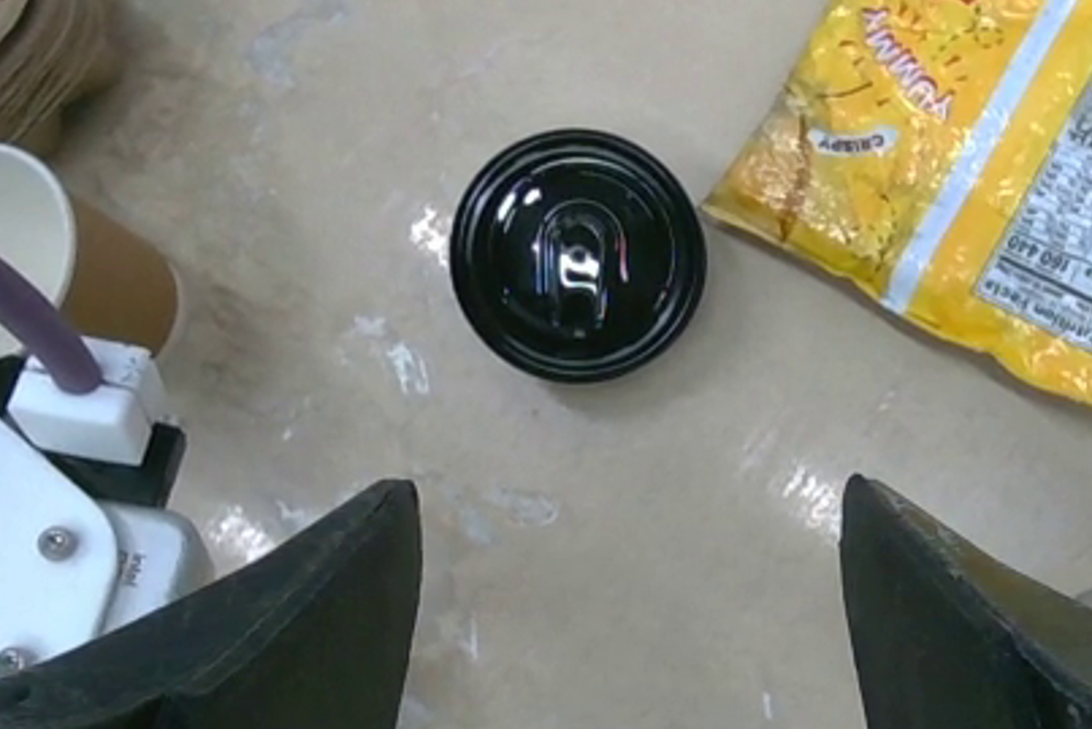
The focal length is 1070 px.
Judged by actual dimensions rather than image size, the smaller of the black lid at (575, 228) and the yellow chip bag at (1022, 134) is the black lid.
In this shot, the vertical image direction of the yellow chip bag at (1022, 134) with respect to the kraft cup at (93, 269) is up.
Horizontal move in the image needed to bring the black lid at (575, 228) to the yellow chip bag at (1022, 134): right.
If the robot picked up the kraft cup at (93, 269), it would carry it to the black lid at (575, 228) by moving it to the right in the frame.
